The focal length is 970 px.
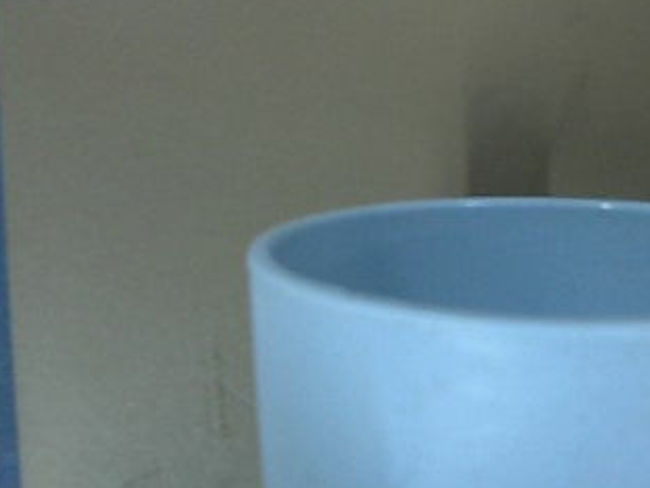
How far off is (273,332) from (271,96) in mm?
66

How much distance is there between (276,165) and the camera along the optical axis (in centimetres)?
18.7

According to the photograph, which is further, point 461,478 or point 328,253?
point 328,253

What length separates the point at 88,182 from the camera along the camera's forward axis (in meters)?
0.19

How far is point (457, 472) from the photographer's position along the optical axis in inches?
4.23

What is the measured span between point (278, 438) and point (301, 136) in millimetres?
71

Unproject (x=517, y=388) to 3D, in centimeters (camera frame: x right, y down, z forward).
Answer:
(2.1, 1.6, 10.3)

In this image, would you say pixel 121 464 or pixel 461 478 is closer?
pixel 461 478

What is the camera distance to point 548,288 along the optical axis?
0.17 metres

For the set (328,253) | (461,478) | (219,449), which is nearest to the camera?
(461,478)

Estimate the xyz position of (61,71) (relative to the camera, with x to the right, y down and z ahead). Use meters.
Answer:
(-0.050, -0.033, 0.193)

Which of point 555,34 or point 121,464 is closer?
point 555,34

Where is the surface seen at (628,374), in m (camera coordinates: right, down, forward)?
(0.033, 0.014, 0.102)

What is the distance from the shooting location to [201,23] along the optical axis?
187 millimetres

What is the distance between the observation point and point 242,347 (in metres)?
0.19

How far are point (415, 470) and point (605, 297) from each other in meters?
0.07

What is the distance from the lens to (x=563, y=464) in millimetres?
104

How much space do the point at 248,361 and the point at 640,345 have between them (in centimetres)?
10.2

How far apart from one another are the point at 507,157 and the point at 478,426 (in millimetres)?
84

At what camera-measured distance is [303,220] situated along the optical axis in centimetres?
17.7

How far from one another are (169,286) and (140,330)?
10 millimetres

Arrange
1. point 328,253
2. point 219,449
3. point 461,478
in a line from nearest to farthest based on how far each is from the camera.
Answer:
point 461,478 → point 328,253 → point 219,449

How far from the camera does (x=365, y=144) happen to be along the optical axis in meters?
0.18
